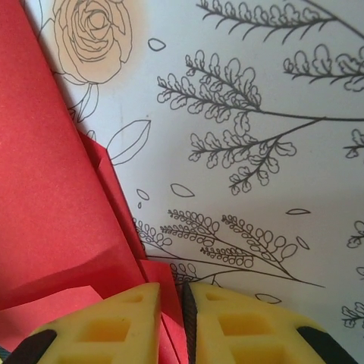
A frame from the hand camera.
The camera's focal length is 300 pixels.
> Tell me the distance from the viewpoint to the paper located at x=3, y=174. In inches, please. Number only.
3.9
> I'd like the distance from the camera to the point at x=111, y=336. In inches, please. Number only.
2.8
> Find the depth of the point at x=287, y=145. In inches, please. Number only.
2.5
> If you measured from the camera, would the point at x=96, y=281 or the point at x=199, y=194 be closer?
point at x=199, y=194
> Of the point at x=345, y=281 and the point at x=69, y=188, which sits deeper in the scene?
point at x=69, y=188
> Find the distance between the point at x=32, y=40 and the camera. In inches, please. Number only.
3.2
